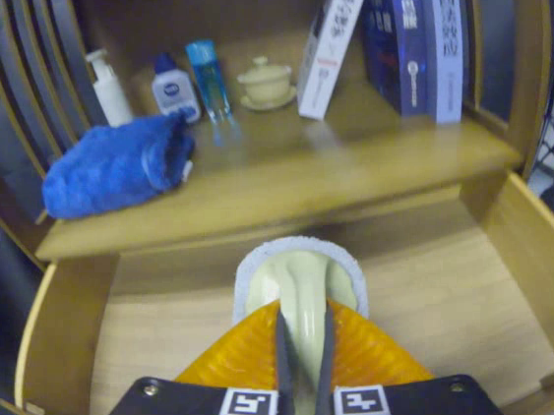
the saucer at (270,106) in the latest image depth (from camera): 0.441 m.
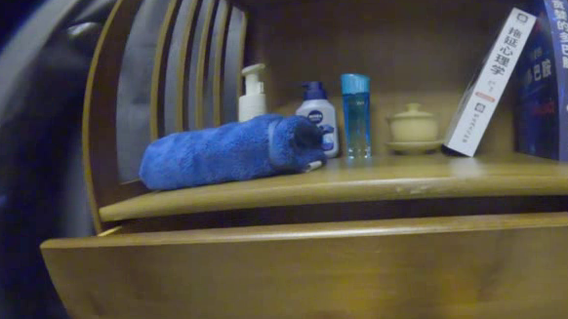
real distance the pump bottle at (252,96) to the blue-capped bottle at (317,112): 0.108 m.
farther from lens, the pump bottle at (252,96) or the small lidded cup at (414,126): The pump bottle.
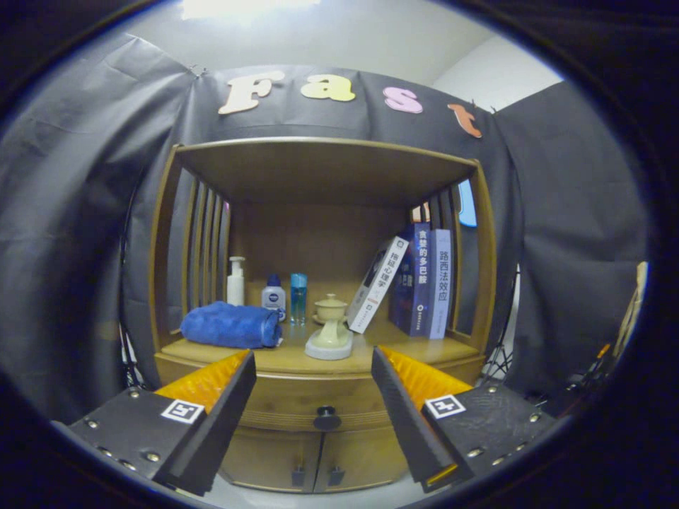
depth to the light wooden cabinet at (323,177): 0.449 m.
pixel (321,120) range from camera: 0.738 m.
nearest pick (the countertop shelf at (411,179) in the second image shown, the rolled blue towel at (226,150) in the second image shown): The countertop shelf.
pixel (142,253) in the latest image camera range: 0.527 m.
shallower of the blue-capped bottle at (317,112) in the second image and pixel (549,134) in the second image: Pixel (549,134) in the second image.
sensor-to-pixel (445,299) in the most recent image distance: 0.423 m.
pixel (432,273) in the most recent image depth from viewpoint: 0.446 m.
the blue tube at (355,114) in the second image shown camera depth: 0.454 m.
